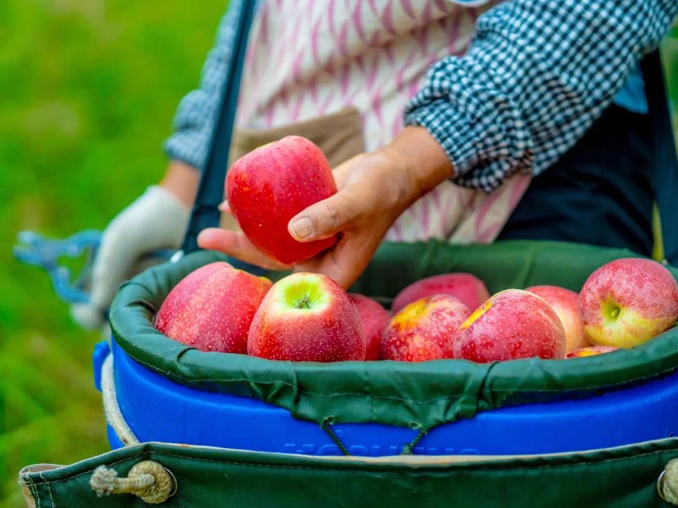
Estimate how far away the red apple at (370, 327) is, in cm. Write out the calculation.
Edges: (359, 294), (376, 360)
Actual size ~ 5.2 cm
Size in pixels = sqrt((376 - 359)**2 + (360 - 294)**2) = 68 px
Focal length ~ 1710 px
Depth = focal length * actual size / size in pixels = 1710 * 5.2 / 68 = 130.8 cm
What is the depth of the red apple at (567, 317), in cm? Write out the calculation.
Edges: (545, 285), (586, 347)
Actual size ~ 5.5 cm
Size in pixels = sqrt((586 - 545)**2 + (347 - 285)**2) = 74 px
Depth = focal length * actual size / size in pixels = 1710 * 5.5 / 74 = 127.1 cm
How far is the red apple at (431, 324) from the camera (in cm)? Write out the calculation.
Edges: (381, 358), (470, 312)
Actual size ~ 7.3 cm
Size in pixels = sqrt((470 - 381)**2 + (358 - 312)**2) = 100 px
Depth = focal length * actual size / size in pixels = 1710 * 7.3 / 100 = 124.8 cm
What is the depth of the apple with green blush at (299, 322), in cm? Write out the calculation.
Edges: (247, 340), (365, 340)
Actual size ~ 8.0 cm
Size in pixels = 365 - 247 = 118 px
Depth = focal length * actual size / size in pixels = 1710 * 8.0 / 118 = 115.9 cm
